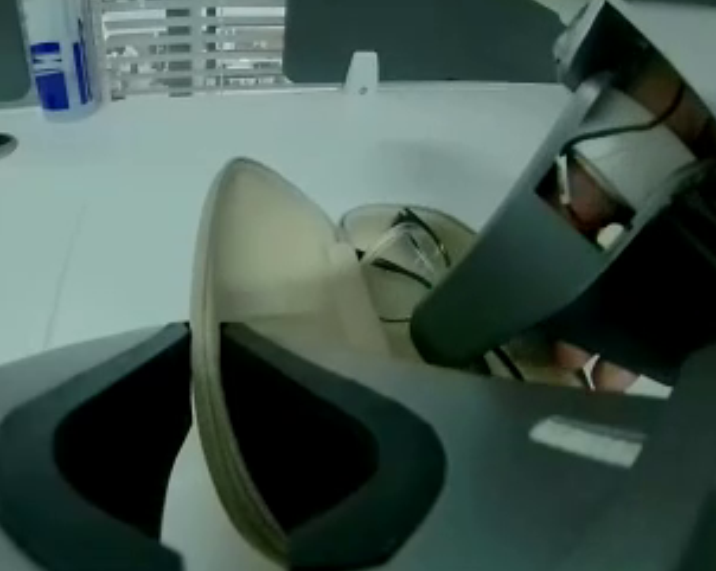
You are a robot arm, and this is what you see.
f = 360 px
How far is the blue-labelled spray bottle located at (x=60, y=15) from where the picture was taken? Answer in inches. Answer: 7.0 inches
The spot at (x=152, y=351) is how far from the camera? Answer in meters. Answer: 0.088 meters
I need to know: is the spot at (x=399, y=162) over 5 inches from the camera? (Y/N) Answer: Y
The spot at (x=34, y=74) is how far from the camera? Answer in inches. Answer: 8.1 inches
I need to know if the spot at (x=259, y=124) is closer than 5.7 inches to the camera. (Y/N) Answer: N
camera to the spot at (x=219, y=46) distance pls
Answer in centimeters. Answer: 33.5 centimeters
